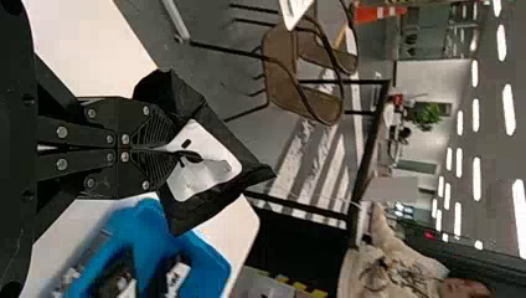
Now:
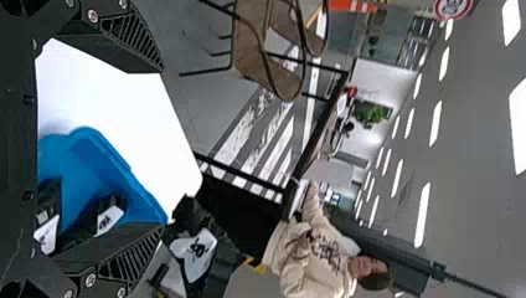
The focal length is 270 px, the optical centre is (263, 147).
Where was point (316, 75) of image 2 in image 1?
[357, 90]
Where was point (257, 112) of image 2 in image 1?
[303, 138]
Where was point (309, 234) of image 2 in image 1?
[382, 262]
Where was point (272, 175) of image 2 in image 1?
[331, 202]
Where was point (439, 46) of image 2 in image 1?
[490, 26]
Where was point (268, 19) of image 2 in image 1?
[295, 51]
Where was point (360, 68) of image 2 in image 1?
[403, 71]
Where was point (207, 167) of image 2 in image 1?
[265, 203]
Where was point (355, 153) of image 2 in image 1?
[419, 159]
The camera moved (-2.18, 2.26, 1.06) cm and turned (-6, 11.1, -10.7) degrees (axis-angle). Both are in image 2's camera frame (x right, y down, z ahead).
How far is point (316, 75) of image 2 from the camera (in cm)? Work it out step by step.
In image 1: (357, 90)
Lens distortion: small
Corrected for the turn = (357, 90) rotated by (6, -11.1, 10.7) degrees = (314, 77)
Shift in x = 314 − 316 = -2 px, too small to triangulate
Depth ≈ 560.1 cm
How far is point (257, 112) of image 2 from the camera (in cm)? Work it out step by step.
In image 1: (303, 138)
Lens distortion: small
Corrected for the turn = (303, 138) rotated by (6, -11.1, 10.7) degrees = (254, 113)
Shift in x = 254 − 257 = -3 px, too small to triangulate
Depth ≈ 320.3 cm
